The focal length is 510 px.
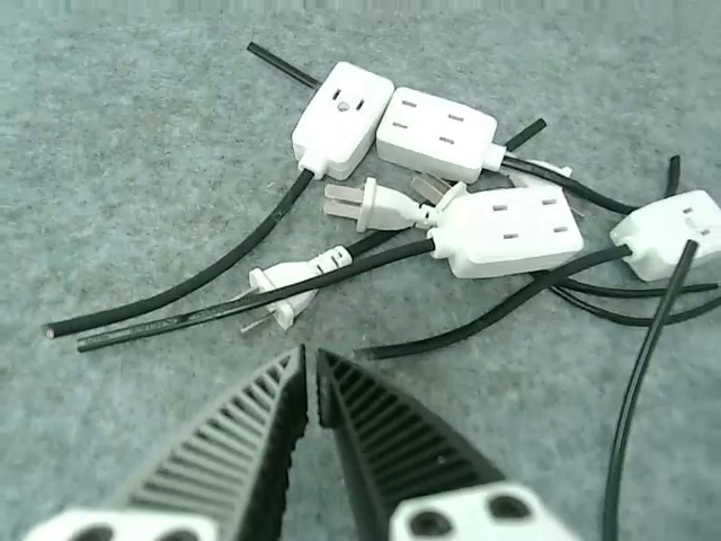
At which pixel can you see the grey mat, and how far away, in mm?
[112, 170], 219 mm

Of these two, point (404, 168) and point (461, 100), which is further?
point (461, 100)

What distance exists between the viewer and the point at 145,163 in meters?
0.224

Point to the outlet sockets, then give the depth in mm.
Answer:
[439, 133], 226 mm

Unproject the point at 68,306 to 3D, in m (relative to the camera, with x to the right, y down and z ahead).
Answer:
(-0.106, 0.013, 0.186)

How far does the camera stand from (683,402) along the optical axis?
0.661 feet

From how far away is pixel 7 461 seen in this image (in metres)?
0.159

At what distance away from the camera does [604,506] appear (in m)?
0.176

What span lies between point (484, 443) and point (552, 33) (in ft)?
0.851

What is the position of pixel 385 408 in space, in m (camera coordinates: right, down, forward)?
(0.005, 0.026, 0.095)

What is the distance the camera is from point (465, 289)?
0.702ft

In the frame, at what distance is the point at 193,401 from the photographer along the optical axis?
176 mm

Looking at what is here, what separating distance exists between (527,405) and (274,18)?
0.241 m

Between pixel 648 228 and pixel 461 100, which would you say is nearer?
pixel 648 228

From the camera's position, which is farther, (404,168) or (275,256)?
(404,168)

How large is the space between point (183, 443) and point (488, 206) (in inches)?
5.59

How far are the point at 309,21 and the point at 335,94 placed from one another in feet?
0.289

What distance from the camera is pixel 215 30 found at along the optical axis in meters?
0.274

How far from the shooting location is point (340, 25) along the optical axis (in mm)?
292
